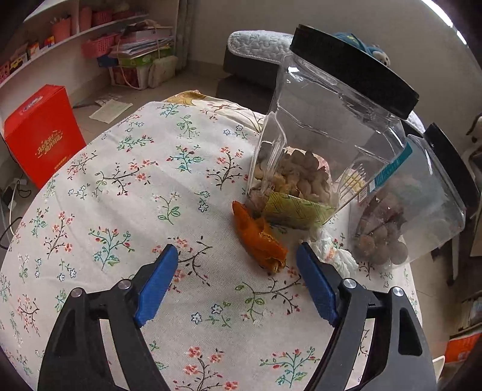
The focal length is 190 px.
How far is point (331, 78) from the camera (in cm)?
6.9
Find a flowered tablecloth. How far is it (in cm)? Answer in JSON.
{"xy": [120, 180], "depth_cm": 17.9}
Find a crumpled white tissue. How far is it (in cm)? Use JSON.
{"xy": [334, 253], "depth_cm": 13.7}
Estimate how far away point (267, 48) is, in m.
0.310
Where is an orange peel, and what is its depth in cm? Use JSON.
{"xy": [259, 241], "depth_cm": 14.9}
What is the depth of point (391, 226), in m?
0.133
